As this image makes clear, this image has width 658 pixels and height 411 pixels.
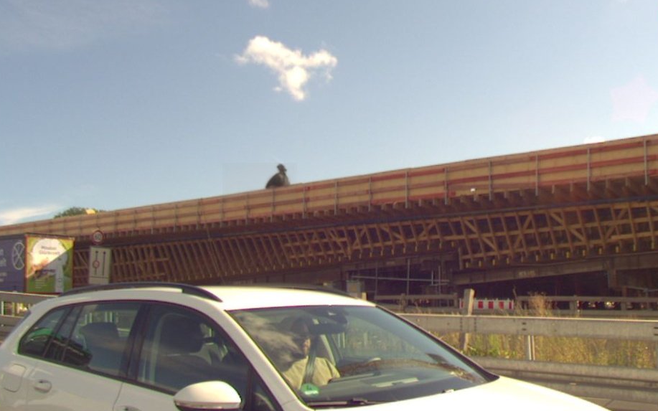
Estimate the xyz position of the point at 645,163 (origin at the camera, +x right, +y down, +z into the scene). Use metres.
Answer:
(9.85, -1.26, 22.04)

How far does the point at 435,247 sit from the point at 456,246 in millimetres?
1296

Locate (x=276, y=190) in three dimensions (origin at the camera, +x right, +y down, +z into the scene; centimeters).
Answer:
(-236, -63, 3264)

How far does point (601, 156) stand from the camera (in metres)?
23.1

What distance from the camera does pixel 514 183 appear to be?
24.9 meters

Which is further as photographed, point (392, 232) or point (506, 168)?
point (392, 232)

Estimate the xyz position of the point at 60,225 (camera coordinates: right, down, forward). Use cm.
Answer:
(-1636, 124, 4444)

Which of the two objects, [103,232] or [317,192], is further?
[103,232]

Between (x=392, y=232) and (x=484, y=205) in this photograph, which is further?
(x=392, y=232)

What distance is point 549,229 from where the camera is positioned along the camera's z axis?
26133mm

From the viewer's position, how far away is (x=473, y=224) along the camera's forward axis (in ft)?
91.4

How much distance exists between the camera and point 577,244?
25.9m

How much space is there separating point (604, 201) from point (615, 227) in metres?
1.14

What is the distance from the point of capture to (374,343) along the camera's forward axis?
167 inches

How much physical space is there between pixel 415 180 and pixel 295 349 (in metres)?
23.3

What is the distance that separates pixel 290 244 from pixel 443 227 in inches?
312

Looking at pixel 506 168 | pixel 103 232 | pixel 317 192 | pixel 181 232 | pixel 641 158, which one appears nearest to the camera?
pixel 641 158

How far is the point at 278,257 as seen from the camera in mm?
35576

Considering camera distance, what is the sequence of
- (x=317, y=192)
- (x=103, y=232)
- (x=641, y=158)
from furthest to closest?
(x=103, y=232)
(x=317, y=192)
(x=641, y=158)

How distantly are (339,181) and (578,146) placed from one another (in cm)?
1033

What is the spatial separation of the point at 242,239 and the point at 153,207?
5456mm

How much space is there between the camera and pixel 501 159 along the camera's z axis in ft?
83.3

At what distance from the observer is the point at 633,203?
2399 cm
